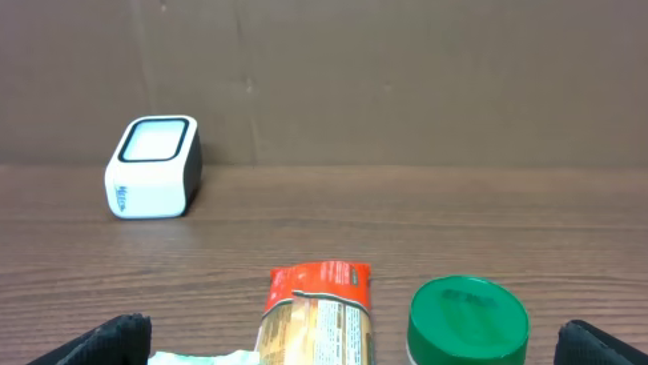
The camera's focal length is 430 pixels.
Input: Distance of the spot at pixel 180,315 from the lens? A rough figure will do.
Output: 37 centimetres
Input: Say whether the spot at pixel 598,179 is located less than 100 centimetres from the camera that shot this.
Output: yes
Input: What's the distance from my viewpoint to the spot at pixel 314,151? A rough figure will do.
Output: 64 centimetres
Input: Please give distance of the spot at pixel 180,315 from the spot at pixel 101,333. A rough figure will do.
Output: 31 centimetres
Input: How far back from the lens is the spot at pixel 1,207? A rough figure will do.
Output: 57 centimetres
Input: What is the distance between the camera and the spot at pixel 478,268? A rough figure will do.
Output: 40 centimetres
